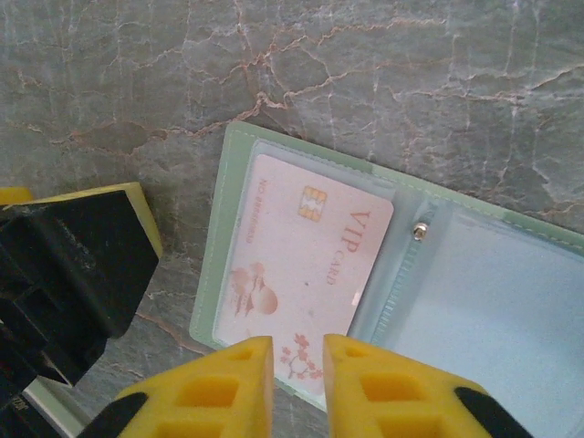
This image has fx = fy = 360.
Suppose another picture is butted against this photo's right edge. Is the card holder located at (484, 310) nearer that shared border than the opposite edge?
yes
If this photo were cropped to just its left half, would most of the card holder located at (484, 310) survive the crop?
no
